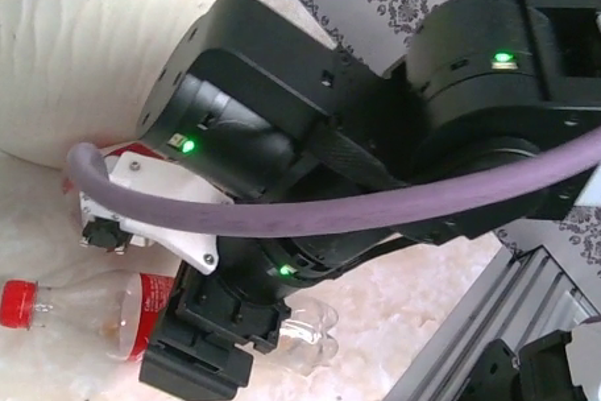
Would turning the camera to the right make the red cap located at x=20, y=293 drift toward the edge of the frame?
yes
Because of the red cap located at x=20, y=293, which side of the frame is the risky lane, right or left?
left
